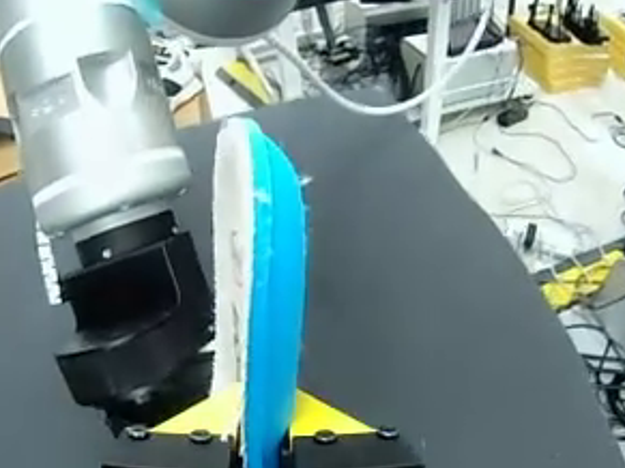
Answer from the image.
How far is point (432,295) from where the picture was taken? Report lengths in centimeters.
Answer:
38.0 cm.
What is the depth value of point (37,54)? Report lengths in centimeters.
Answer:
20.0 cm.
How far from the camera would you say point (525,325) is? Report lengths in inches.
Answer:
13.8 in.
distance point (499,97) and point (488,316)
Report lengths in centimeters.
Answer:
165.3 cm.
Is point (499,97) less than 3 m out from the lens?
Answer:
Yes.
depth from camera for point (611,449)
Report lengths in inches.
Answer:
10.6 in.
